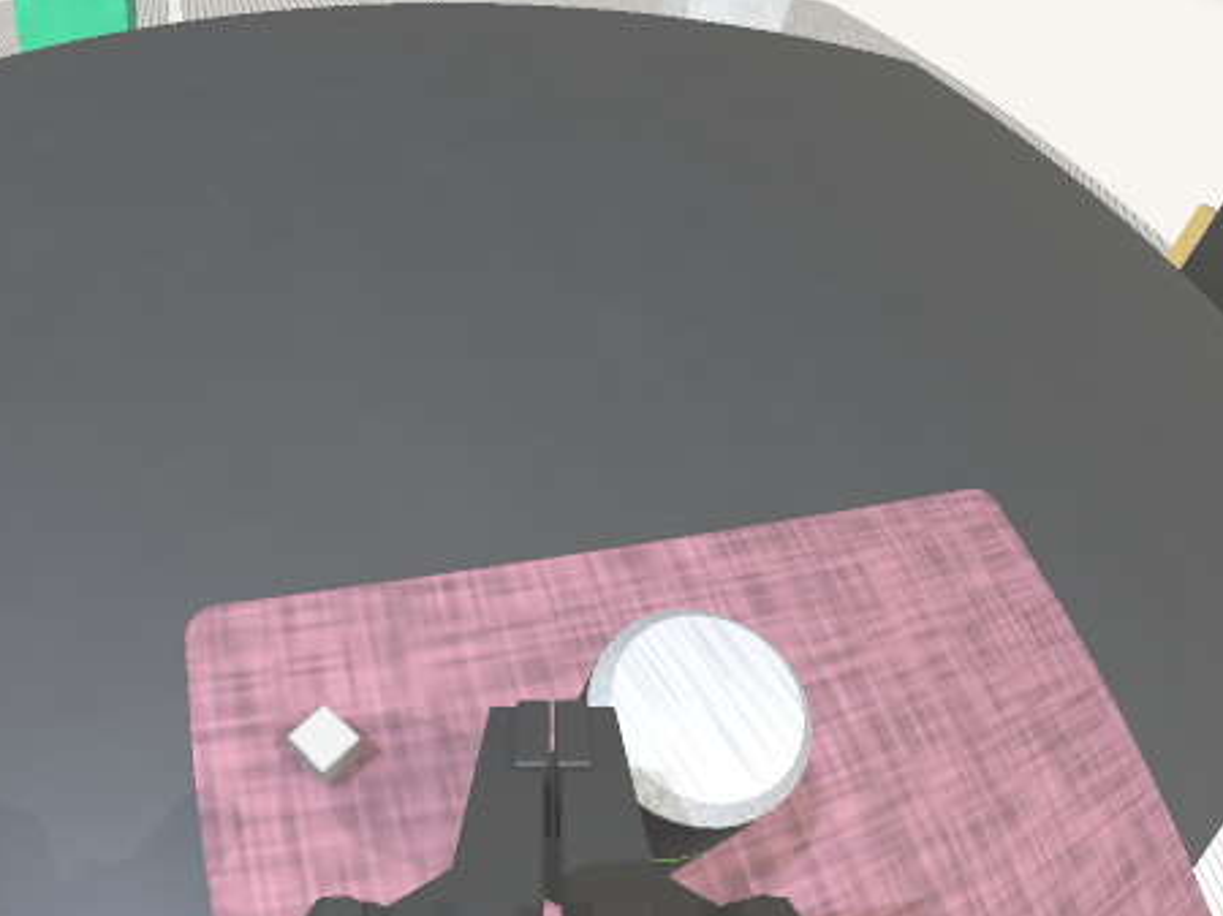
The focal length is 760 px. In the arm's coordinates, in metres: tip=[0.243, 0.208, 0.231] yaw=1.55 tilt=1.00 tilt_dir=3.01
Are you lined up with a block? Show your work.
Block: at (327, 743)
Going straight down, the gripper lands at: (470, 899)
Offset right in the picture ≈ -0.054 m
Offset up in the picture ≈ 0.048 m
Picture right, in the arm's axes = (cos(yaw), sin(yaw)) = (cos(1.55), sin(1.55)) = (0.021, 1.000)
Picture up, in the arm's axes = (-sin(yaw), cos(yaw)) = (-1.000, 0.021)
Move = offset right × picture right + offset up × picture up = -0.054 × (0.021, 1.000) + 0.048 × (-1.000, 0.021) = (-0.049, -0.053) m
Target = tip + move = (0.243, 0.208) + (-0.049, -0.053) = (0.194, 0.155) m
Distance to move = √((-0.049)² + (-0.053)²) = 0.072 m
Lined up (within 0.02 m)? 0.072 ≥ 0.02, so no
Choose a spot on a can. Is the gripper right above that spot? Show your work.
Can: at (697, 732)
Going straight down, the gripper lands at: (470, 899)
Offset right in the picture ≈ 0.037 m
Offset up in the picture ≈ 0.016 m
Picture right, in the arm's axes = (cos(yaw), sin(yaw)) = (cos(1.55), sin(1.55)) = (0.021, 1.000)
Picture up, in the arm's axes = (-sin(yaw), cos(yaw)) = (-1.000, 0.021)
Move = offset right × picture right + offset up × picture up = 0.037 × (0.021, 1.000) + 0.016 × (-1.000, 0.021) = (-0.015, 0.037) m
Target = tip + move = (0.243, 0.208) + (-0.015, 0.037) = (0.228, 0.245) m
Distance to move = √((-0.015)² + 0.037²) = 0.040 m
Lined up (within 0.02 m)? 0.040 ≥ 0.02, so no
